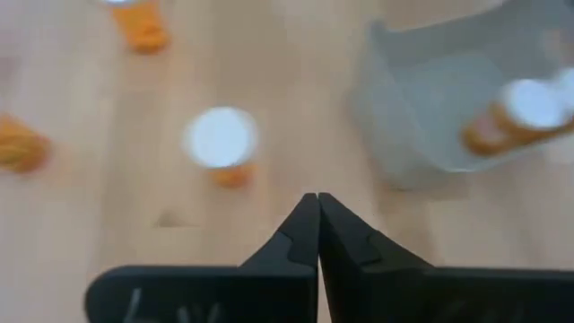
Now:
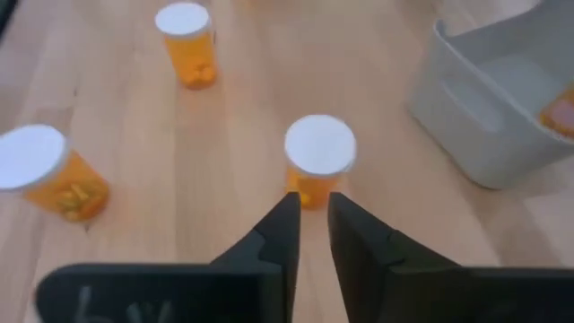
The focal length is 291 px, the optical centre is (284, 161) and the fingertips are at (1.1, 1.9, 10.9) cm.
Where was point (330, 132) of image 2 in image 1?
[228, 127]
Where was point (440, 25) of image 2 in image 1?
[376, 25]
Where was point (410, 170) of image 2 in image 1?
[328, 164]
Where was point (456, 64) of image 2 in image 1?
[383, 71]
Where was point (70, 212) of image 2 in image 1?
[8, 164]
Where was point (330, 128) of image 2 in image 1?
[229, 124]
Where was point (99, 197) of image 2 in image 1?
[38, 154]
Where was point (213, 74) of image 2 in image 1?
[161, 39]
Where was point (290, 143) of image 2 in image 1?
[194, 133]
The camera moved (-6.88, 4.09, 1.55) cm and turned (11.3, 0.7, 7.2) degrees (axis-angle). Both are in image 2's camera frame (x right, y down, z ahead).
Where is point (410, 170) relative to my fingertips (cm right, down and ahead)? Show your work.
Same point in image 1: (328, 164)
Lens distortion: small
Without the rotation = (328, 164) rotated by (-11.3, -0.7, -7.2) degrees = (329, 217)
Parallax in x = 329 - 410 = -81 px
Pixels from centre = 329 - 284 = 45 px
Depth = (focal length * move right - pixels from centre * move ahead) / parallax = (291 * (-6.88) - 45 * 1.55) / (-81) = (-2002.08 - 69.75) / (-81) = -2071.83 / (-81) = 25.6 cm
Right of the camera = (x - centre x) * depth / focal length = (410 - 284) * 25.6 / 291 = 11.1 cm
Down from the camera = (y - centre y) * depth / focal length = (170 - 161) * 25.6 / 291 = 0.8 cm
From the fingertips = (right, down, depth) - fingertips = (11.1, 0.8, 25.6) - (1.1, 1.9, 10.9) = (10.0, -1.1, 14.7) cm
Would the fingertips close on that exact spot? no
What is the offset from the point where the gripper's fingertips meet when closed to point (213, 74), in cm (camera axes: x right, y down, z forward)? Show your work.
Same point in image 1: (161, 39)
Lens distortion: small
Without the rotation = (161, 39) rotated by (-11.3, -0.7, -7.2) degrees = (153, 117)
Parallax in x = 153 - 213 = -60 px
Pixels from centre = 153 - 284 = -131 px
Depth = (focal length * move right - pixels from centre * move ahead) / parallax = (291 * (-6.88) - (-131) * 1.55) / (-60) = (-2002.08 - (-203.05)) / (-60) = -1799.03 / (-60) = 30.0 cm
Right of the camera = (x - centre x) * depth / focal length = (213 - 284) * 30.0 / 291 = -7.3 cm
Down from the camera = (y - centre y) * depth / focal length = (74 - 161) * 30.0 / 291 = -9.0 cm
From the fingertips = (right, down, depth) - fingertips = (-7.3, -9.0, 30.0) - (1.1, 1.9, 10.9) = (-8.4, -10.9, 19.1) cm
Would the fingertips close on that exact spot? no
